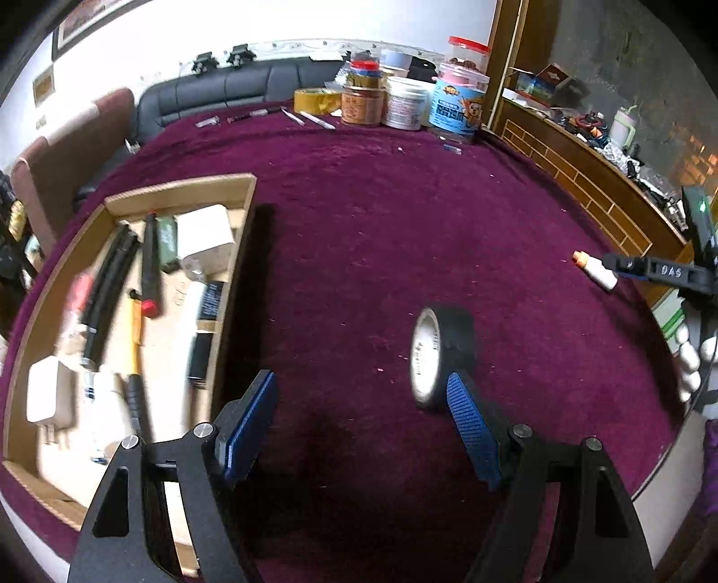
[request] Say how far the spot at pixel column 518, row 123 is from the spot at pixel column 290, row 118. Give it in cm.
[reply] 117.4 cm
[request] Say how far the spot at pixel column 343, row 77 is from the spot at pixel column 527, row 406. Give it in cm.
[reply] 153.3 cm
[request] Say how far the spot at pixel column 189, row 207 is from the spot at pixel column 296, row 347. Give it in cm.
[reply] 20.1 cm
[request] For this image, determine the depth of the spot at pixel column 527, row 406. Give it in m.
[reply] 0.161 m
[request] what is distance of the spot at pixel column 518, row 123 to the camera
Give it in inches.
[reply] 38.4 in
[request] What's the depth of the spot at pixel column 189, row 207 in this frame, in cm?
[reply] 23.8 cm
